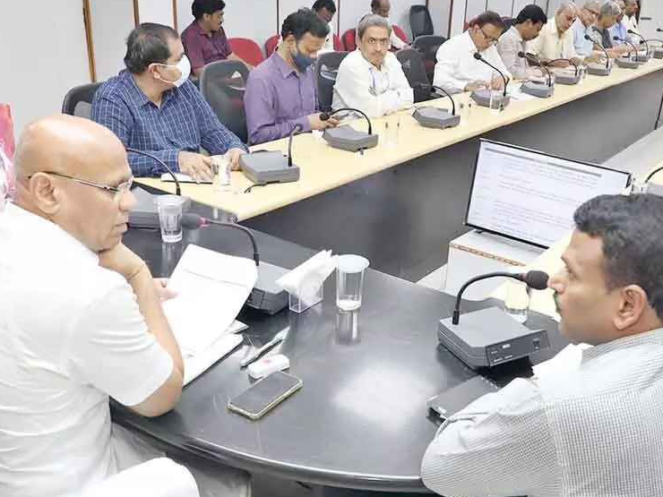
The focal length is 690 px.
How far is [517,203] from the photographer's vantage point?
7.88 ft

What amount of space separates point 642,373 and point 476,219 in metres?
1.65

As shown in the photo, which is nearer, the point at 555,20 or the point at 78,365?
the point at 78,365

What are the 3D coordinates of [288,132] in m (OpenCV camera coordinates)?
(-0.20, -0.57, 3.40)

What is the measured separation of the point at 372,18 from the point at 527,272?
266 cm

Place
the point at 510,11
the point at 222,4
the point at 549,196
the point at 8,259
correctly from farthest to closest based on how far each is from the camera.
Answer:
the point at 510,11 → the point at 222,4 → the point at 549,196 → the point at 8,259

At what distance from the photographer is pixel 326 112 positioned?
3.81 m

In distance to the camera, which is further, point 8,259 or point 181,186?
point 181,186

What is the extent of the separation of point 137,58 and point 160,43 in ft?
0.33

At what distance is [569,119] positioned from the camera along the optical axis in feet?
15.2

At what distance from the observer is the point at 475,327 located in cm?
145

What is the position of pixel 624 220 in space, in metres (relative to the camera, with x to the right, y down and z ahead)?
(0.43, -0.04, 0.97)

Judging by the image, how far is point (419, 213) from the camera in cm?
334

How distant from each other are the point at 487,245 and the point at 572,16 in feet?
13.5

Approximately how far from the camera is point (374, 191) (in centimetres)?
298

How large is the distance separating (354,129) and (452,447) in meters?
2.20

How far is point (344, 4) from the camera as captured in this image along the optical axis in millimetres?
6821

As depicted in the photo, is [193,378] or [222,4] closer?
[193,378]

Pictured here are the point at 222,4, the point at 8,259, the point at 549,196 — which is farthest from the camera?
the point at 222,4

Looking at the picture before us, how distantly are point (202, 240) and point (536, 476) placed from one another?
4.21 ft

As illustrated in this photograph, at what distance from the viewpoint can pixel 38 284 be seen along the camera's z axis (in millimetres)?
1130

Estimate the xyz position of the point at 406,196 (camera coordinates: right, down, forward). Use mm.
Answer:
(352, -243, 3202)

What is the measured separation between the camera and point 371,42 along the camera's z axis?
3677 millimetres
